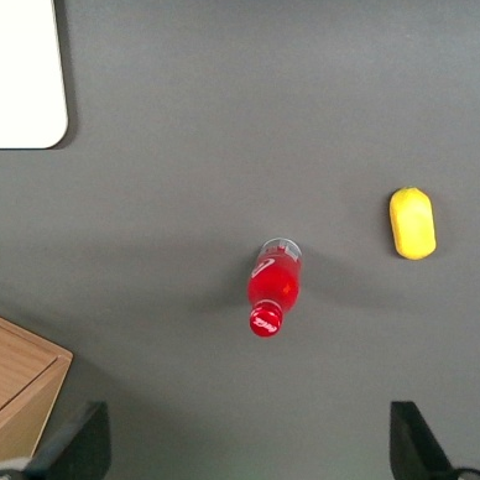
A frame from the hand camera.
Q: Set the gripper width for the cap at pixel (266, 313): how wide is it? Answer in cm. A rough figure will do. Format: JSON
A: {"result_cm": 3}
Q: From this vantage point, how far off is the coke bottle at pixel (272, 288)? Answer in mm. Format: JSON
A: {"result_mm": 452}
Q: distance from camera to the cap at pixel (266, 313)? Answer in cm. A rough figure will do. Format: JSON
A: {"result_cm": 41}
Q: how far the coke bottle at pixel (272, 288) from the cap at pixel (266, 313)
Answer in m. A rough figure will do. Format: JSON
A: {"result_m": 0.05}
